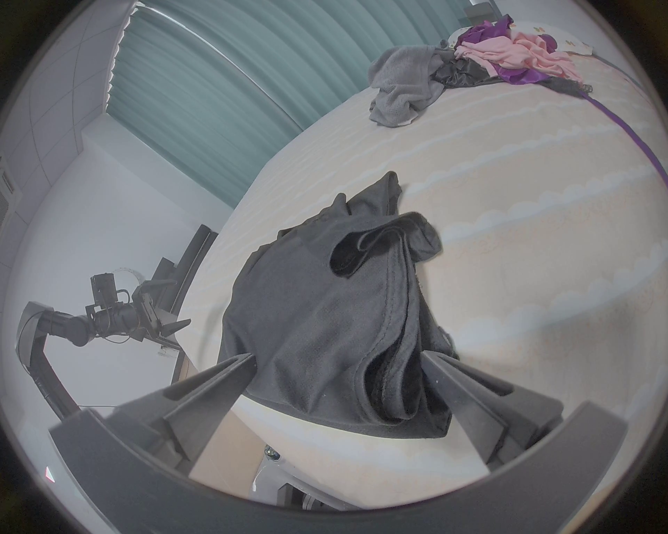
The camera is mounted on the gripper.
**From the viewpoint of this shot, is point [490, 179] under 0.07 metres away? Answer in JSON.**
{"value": false}

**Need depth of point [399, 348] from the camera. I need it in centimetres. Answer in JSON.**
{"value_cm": 9.3}

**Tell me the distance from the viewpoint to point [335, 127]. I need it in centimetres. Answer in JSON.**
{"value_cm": 54.3}

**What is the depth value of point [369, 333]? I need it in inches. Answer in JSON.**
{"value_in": 4.6}

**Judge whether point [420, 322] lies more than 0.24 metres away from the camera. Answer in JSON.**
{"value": false}

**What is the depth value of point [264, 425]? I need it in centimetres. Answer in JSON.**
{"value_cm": 14.2}

